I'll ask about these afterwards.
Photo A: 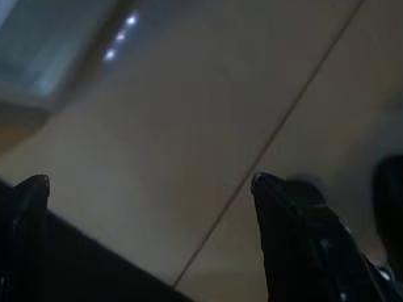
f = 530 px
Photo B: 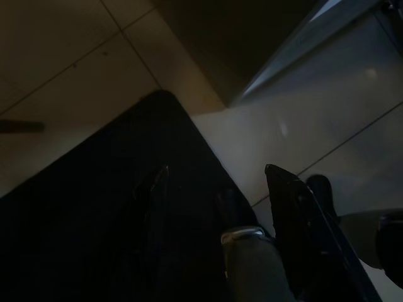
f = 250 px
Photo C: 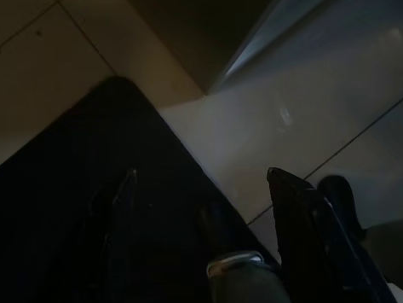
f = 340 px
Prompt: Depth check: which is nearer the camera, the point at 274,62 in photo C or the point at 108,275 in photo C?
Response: The point at 108,275 in photo C.

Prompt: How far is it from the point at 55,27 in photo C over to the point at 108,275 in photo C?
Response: Looks like 26.9 in.

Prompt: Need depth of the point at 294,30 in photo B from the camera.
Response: Estimated at 9.2 in.

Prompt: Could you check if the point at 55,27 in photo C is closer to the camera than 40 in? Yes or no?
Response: yes

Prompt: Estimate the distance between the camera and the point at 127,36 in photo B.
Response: About 25.6 in from the camera.

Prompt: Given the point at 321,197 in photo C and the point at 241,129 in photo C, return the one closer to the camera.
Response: the point at 321,197 in photo C

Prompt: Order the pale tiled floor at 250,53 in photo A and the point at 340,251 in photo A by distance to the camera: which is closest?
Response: The point at 340,251 in photo A is nearer the lens.

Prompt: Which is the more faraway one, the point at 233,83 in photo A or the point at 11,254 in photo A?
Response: The point at 233,83 in photo A is more distant.

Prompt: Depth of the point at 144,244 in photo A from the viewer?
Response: That's 28.2 in.

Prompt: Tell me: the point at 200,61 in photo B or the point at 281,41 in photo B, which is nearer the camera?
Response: Looks like the point at 281,41 in photo B.

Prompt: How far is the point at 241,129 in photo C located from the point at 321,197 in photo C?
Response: My estimate is 22.9 in.

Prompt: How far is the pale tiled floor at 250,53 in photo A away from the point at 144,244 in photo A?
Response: Roughly 11.5 in.

